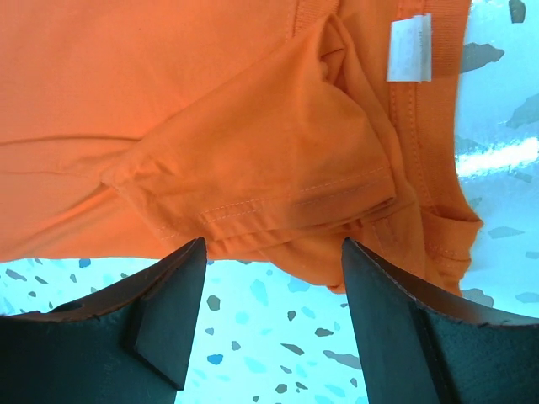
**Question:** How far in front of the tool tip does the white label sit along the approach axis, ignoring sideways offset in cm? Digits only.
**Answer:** 7.4

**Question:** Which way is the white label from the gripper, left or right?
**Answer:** right

